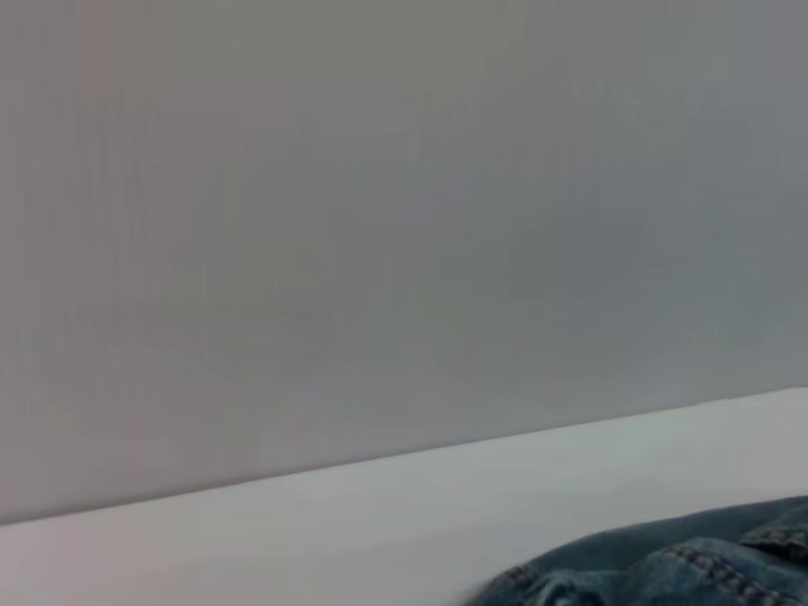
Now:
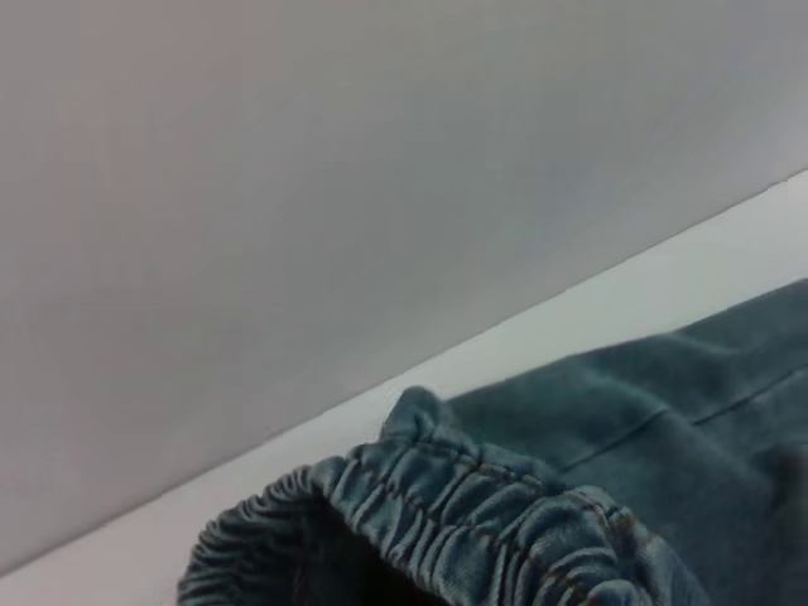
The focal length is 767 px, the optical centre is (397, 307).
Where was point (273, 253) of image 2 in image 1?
[516, 274]
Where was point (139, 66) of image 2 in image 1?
[483, 74]
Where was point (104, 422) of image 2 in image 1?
[323, 388]
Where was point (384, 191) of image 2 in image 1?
[630, 245]
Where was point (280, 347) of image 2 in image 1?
[487, 368]
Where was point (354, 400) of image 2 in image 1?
[531, 441]
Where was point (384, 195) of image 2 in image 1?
[628, 249]
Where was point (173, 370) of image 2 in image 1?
[395, 359]
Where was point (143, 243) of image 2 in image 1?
[420, 232]
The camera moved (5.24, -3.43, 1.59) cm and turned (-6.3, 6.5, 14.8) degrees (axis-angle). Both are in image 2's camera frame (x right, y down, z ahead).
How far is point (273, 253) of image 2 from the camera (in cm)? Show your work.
Match in image 1: (516, 274)
Lens distortion: small
Without the rotation = (516, 274) rotated by (6.3, -6.5, -14.8) degrees = (407, 172)
Shift in x = 407 − 273 = 134 px
Pixels from centre = 407 − 397 = 10 px
Depth = (focal length × move right − pixels from centre × move ahead) / shift = (767 × 5.24 − 10 × 1.59) / 134 = (4019.08 − 15.9) / 134 = 4003.18 / 134 = 29.9 cm
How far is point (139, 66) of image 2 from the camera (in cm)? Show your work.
Match in image 1: (483, 74)
Lens distortion: small
Without the rotation = (483, 74) rotated by (6.3, -6.5, -14.8) degrees = (322, -24)
Shift in x = 322 − 139 = 183 px
Pixels from centre = 322 − 397 = -75 px
Depth = (focal length × move right − pixels from centre × move ahead) / shift = (767 × 5.24 − (-75) × 1.59) / 183 = (4019.08 − (-119.25)) / 183 = 4138.33 / 183 = 22.6 cm
